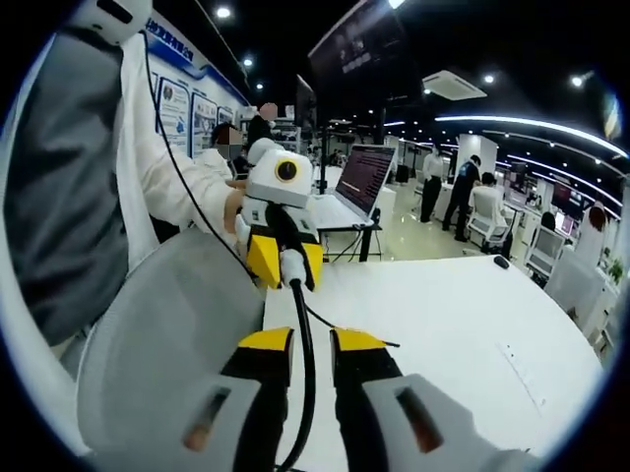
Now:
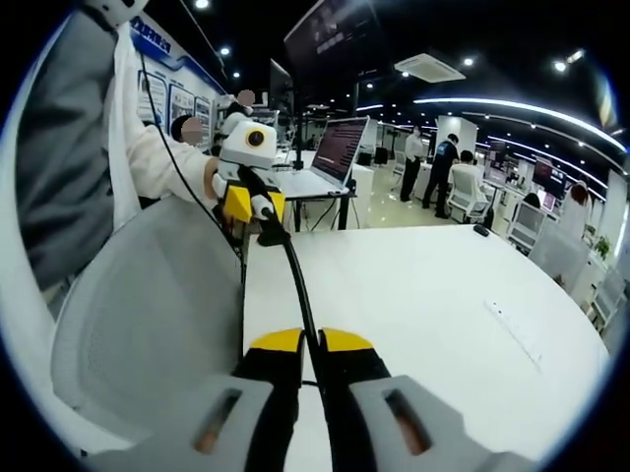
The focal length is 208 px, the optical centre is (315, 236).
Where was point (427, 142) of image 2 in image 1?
[448, 160]
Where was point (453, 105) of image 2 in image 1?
[474, 123]
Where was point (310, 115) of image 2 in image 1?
[332, 130]
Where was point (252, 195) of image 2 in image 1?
[281, 249]
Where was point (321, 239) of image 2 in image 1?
[343, 272]
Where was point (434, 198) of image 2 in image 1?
[454, 220]
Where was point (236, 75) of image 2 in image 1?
[259, 86]
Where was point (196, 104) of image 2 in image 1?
[219, 114]
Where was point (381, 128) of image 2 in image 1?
[403, 145]
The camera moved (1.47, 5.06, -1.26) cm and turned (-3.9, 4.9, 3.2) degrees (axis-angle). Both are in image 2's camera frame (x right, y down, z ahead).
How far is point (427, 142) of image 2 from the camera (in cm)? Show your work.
Same point in image 1: (448, 160)
Lens distortion: too large to triangulate
Depth by eye ≈ 490.7 cm
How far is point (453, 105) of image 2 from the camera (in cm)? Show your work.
Same point in image 1: (474, 123)
Lens distortion: too large to triangulate
Depth by eye ≈ 386.1 cm
